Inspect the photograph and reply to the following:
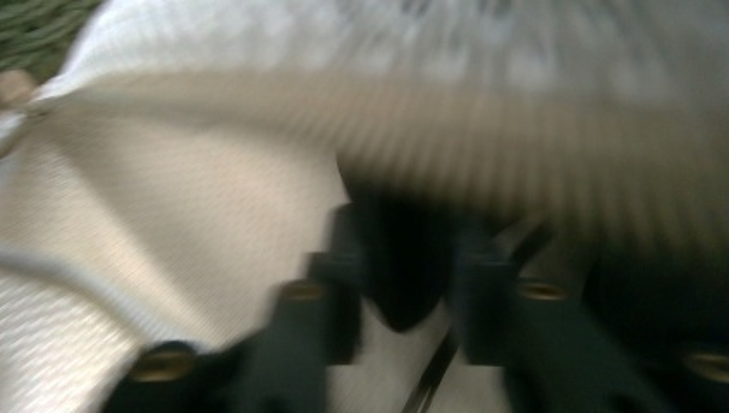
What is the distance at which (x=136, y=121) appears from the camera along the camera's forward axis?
14.6cm

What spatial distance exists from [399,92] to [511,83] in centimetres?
4.2

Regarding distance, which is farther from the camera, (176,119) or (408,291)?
(176,119)

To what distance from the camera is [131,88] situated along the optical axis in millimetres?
147

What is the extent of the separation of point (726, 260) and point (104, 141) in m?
0.208

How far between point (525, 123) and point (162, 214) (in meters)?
0.130

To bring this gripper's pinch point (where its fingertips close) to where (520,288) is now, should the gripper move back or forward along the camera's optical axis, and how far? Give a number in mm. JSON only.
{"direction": "back", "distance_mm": 37}

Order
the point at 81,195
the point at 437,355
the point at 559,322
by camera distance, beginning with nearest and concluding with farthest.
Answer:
1. the point at 559,322
2. the point at 437,355
3. the point at 81,195

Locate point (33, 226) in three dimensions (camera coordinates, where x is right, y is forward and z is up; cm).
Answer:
(-10.7, 12.0, -0.7)

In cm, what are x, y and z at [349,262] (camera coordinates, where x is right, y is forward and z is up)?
(-0.3, 8.3, -1.2)

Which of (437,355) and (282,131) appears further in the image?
(282,131)

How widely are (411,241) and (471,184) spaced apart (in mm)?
29

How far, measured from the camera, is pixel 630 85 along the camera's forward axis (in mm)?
130

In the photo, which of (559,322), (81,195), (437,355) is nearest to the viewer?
(559,322)

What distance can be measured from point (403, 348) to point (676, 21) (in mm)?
151

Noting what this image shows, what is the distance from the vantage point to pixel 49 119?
5.68 inches

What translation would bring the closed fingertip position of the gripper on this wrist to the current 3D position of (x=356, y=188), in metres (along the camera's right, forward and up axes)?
(-0.011, 0.012, 0.012)

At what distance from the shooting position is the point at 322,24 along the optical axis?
15.5 centimetres

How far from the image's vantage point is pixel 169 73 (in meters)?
0.149

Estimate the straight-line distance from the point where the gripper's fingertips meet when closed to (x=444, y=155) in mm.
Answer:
34

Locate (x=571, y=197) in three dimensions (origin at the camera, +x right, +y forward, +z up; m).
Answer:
(0.066, 0.118, 0.003)

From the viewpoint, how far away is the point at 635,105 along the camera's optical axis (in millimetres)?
127

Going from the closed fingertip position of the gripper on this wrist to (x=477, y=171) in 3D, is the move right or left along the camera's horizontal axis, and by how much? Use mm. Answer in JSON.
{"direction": "right", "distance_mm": 29}

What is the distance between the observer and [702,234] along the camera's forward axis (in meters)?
0.107

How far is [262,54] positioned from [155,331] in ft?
0.365

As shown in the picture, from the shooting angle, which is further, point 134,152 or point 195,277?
point 134,152

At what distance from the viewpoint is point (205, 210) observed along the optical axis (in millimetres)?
129
